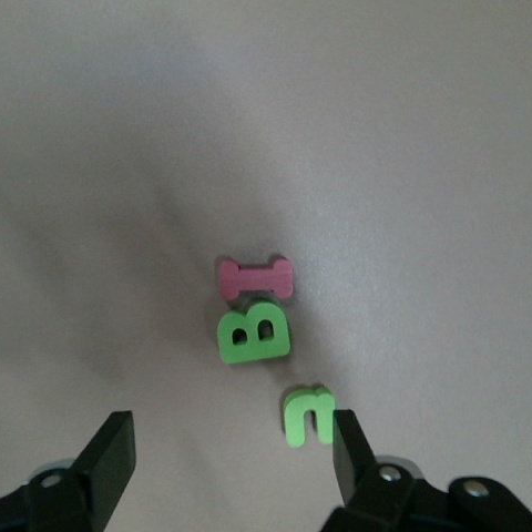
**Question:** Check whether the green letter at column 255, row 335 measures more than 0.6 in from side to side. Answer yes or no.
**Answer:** yes

